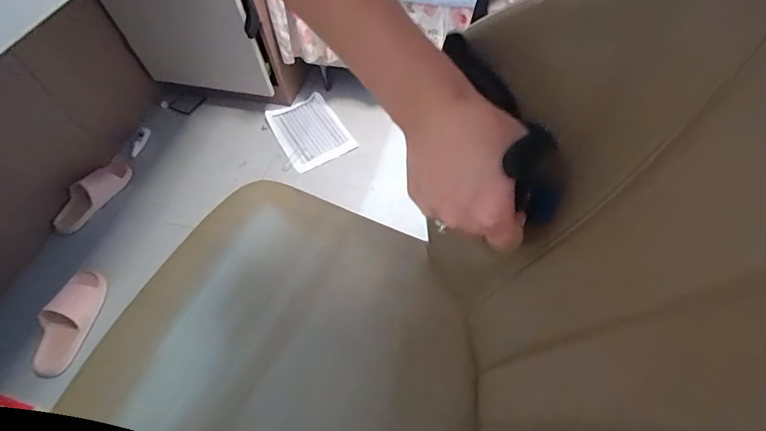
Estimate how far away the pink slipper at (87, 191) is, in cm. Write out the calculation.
Edge pixels: (53, 228), (125, 161)
Real span parallel to the image plane ≈ 29.7 cm
Apparent span = √((125 - 53)² + (228 - 161)²) = 98 px
Focal length ≈ 380 px
Depth = focal length × real span / apparent span = 380 × 29.7 / 98 = 115.2 cm
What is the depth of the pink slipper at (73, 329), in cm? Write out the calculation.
Edge pixels: (95, 270), (37, 376)
Real span parallel to the image plane ≈ 29.4 cm
Apparent span = √((95 - 37)² + (376 - 270)²) = 121 px
Depth = focal length × real span / apparent span = 380 × 29.4 / 121 = 92.3 cm
